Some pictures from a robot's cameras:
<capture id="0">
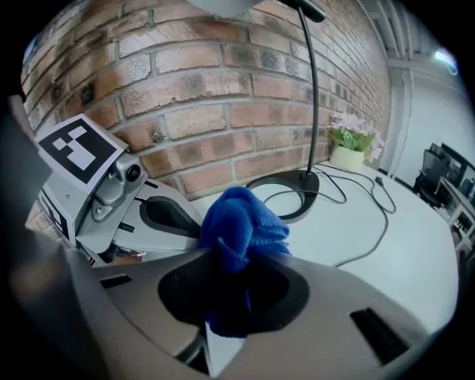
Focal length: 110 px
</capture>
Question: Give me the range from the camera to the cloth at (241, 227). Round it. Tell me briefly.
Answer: It's about 9 cm away.

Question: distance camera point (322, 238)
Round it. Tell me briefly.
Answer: The depth is 14 cm.

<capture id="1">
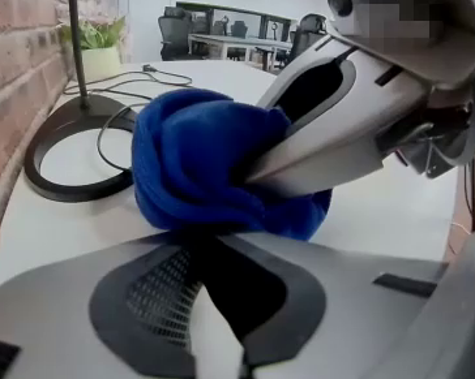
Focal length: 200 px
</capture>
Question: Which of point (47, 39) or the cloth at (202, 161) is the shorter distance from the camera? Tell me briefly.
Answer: The cloth at (202, 161) is in front.

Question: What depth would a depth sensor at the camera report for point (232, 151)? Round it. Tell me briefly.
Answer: The depth is 11 cm.

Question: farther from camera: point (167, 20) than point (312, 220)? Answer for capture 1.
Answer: Yes

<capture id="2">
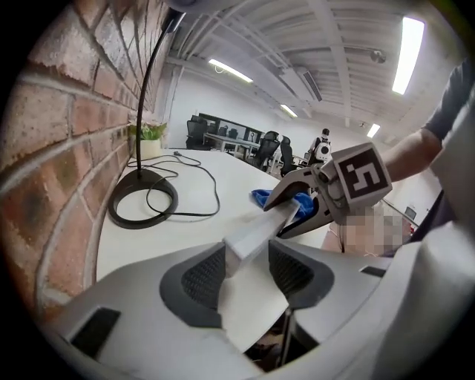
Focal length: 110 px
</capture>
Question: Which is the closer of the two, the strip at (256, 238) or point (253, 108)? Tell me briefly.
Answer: I'd say the strip at (256, 238).

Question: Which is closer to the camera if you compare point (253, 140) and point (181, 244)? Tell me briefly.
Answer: Point (181, 244) is nearer.

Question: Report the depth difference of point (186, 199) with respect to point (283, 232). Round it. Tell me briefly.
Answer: I'd say 6 cm.

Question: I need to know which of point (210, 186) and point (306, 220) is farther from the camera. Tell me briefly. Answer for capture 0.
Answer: Point (210, 186).

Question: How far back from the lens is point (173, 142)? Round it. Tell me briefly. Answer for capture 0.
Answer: Its depth is about 18 cm.

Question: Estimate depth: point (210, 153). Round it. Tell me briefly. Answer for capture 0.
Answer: Estimated at 22 cm.

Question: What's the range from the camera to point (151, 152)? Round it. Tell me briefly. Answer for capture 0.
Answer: Around 17 cm.

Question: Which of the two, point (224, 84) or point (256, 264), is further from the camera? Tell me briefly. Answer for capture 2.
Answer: Probably point (224, 84).

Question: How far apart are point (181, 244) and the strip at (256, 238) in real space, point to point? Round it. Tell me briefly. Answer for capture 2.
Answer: roughly 11 cm

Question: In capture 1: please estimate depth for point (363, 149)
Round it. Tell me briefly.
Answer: Maybe 9 cm.

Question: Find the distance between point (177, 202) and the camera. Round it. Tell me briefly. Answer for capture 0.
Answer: About 13 cm.

